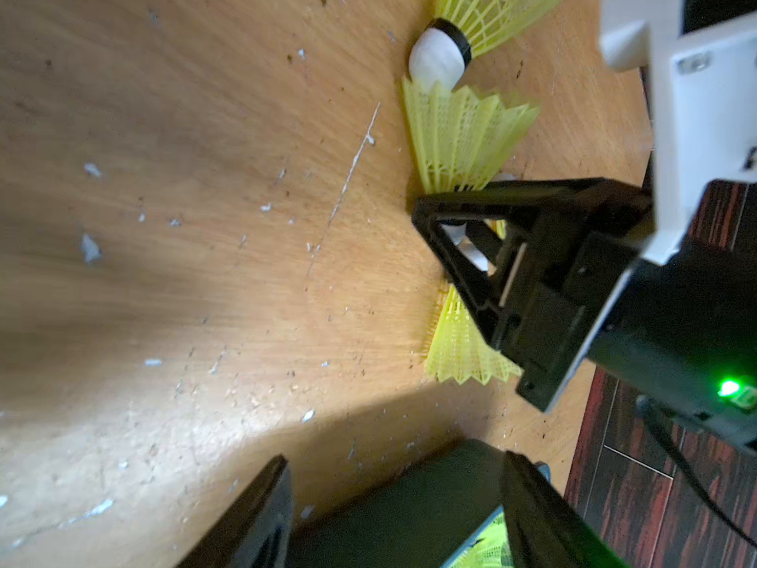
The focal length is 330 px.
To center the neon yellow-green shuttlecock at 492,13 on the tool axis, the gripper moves 51 millimeters to the right and 126 millimeters up.
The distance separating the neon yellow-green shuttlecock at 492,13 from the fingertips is 194 millimeters.
